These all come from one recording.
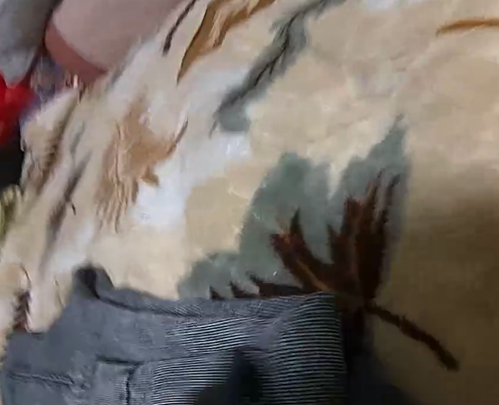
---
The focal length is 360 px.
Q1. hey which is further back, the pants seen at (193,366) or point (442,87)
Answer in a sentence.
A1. I'd go with the pants seen at (193,366).

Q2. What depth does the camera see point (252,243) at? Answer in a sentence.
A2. It's roughly 0.154 m from the lens.

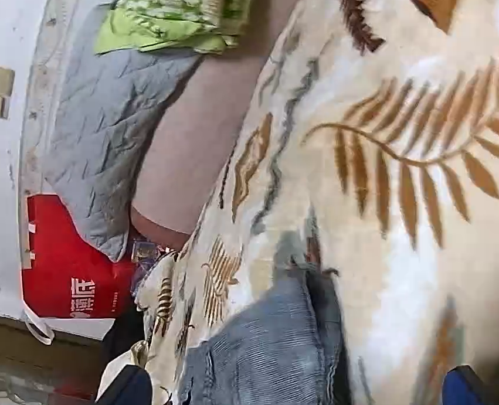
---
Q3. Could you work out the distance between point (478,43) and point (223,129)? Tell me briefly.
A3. About 0.580 m.

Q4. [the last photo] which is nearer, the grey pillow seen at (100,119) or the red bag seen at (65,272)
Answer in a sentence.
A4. The closer one is the grey pillow.

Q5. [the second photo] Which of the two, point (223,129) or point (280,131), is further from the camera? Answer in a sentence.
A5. The more distant is point (223,129).

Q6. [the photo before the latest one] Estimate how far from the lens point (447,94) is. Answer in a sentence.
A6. The camera is 0.101 m from point (447,94).

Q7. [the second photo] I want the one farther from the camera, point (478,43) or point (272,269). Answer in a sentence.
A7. That would be point (272,269).

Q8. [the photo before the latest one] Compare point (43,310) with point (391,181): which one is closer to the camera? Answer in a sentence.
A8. The closer one is point (391,181).

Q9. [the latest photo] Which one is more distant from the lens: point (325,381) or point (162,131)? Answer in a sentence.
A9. Point (162,131) is further.

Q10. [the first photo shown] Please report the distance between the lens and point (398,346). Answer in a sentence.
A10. The depth is 0.096 m.

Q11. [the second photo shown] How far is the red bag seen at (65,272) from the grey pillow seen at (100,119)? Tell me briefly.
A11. 0.421 m or so.

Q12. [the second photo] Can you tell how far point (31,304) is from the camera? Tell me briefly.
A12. 0.813 m, roughly.

